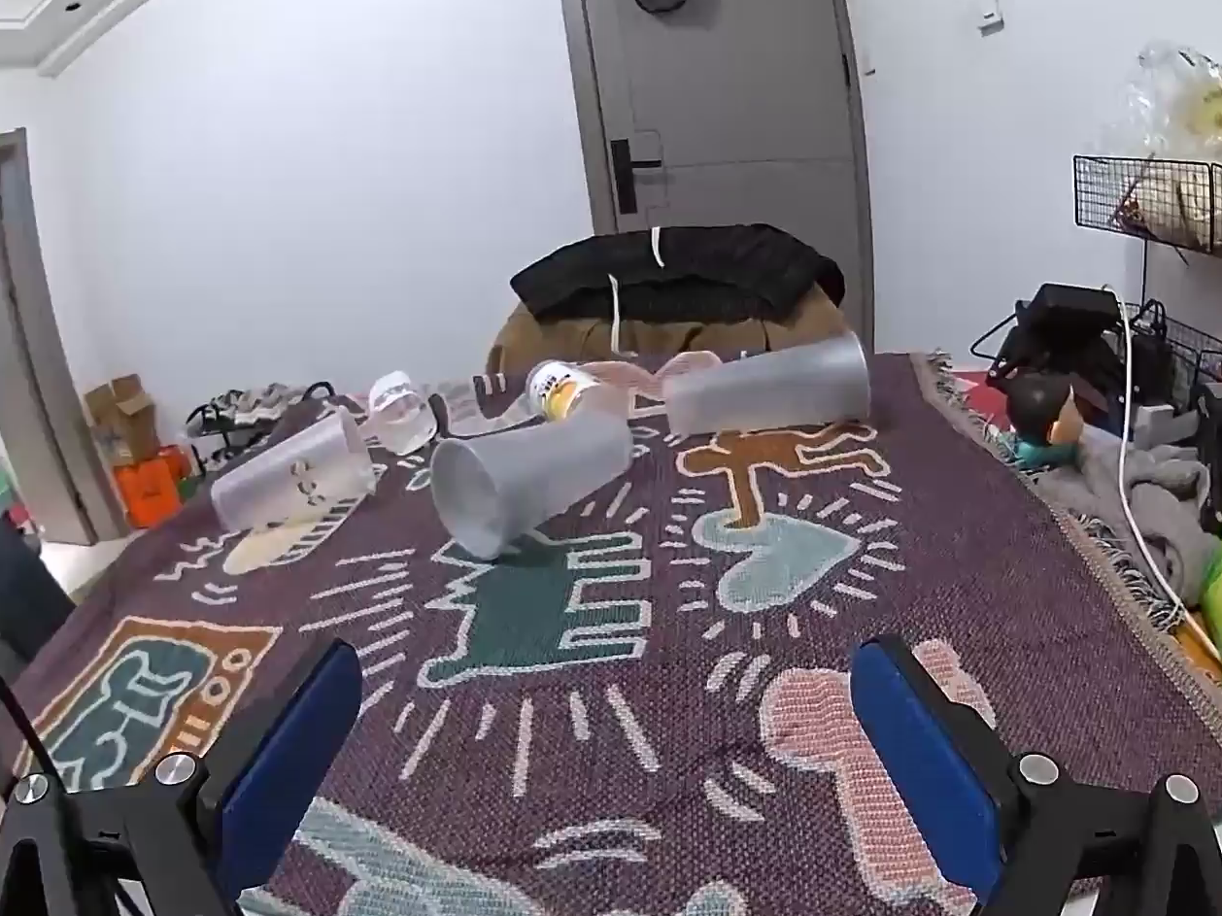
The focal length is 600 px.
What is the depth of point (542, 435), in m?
0.435
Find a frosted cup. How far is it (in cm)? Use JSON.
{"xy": [495, 484], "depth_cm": 37.4}
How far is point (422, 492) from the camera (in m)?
0.519
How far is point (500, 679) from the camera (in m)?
0.303
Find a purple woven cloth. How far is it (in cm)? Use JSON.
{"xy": [608, 747], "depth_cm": 25.5}
